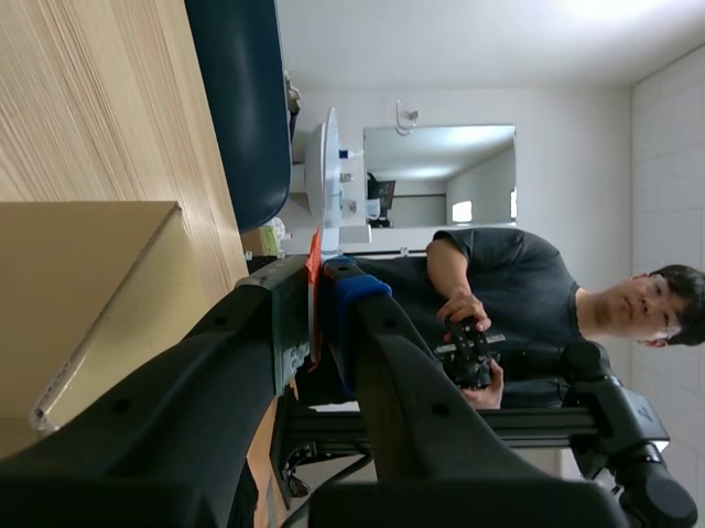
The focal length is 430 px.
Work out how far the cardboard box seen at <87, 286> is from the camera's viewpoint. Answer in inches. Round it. Approximately 5 inches.
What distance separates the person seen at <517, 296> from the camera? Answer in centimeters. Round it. That's 107 centimeters.
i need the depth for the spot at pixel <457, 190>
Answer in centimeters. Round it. Its depth is about 311 centimeters.
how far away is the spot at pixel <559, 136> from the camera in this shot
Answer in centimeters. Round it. The camera is 259 centimeters from the spot at pixel <559, 136>.
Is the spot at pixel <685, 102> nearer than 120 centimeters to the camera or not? No.
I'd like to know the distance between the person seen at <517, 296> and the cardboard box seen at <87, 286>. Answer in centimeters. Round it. About 106 centimeters, straight-line.
